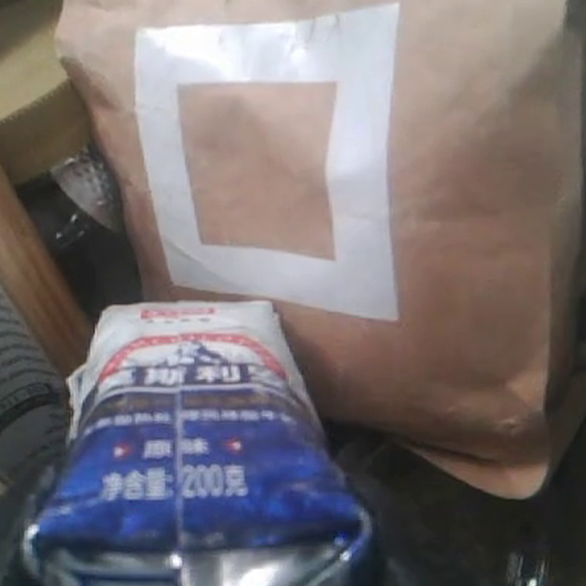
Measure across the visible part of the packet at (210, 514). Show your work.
Actual size ~ 4.0 cm
Endpoints: (35, 514), (366, 514)
Size in pixels = 366 - 35 = 331 px
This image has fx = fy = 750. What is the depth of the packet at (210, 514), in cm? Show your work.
Depth = focal length * actual size / size in pixels = 750 * 4.0 / 331 = 9.1 cm
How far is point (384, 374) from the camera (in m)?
0.18
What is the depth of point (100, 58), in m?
0.19
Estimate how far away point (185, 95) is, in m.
0.17
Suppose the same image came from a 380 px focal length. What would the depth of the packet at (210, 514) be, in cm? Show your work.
Depth = focal length * actual size / size in pixels = 380 * 4.0 / 331 = 4.6 cm
